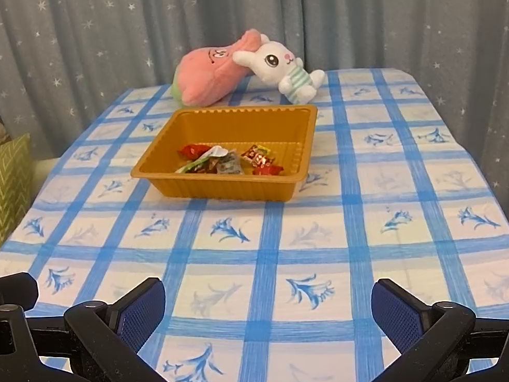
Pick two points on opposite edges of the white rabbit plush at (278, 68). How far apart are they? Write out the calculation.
Physical span ≈ 15.9 cm
Edge pixels: (252, 51), (316, 92)
Span in pixels = √((316 - 252)² + (92 - 51)²) = 76 px
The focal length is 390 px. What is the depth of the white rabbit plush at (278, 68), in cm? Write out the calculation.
Depth = focal length · physical span / span in pixels = 390 · 15.9 / 76 = 81.6 cm
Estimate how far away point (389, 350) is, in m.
0.360
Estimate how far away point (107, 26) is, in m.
0.986
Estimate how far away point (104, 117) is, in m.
0.912
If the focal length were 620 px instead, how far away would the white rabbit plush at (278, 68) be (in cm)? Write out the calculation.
Depth = focal length · physical span / span in pixels = 620 · 15.9 / 76 = 129.7 cm
